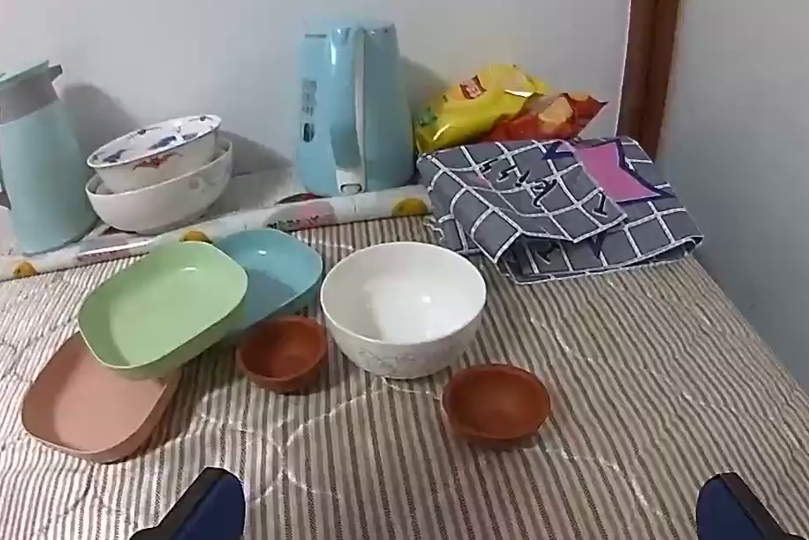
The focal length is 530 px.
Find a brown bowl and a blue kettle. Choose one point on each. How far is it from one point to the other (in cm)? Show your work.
Brown bowl: at (496, 405), depth ≈ 37.2 cm
Blue kettle: at (357, 124), depth ≈ 53.7 cm
Gap in the image plane ≈ 30.6 cm
Depth gap = 53.7 - 37.2 = 16.5 cm
Distance = √(gap in the image plane² + depth gap²) = √(30.6² + 16.5²) = 34.8 cm
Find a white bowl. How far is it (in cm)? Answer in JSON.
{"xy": [400, 307], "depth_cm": 43.4}
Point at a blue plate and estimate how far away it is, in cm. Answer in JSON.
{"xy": [280, 265], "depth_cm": 49.2}
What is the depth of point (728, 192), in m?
0.633
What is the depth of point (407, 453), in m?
0.349
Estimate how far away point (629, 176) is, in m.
0.567
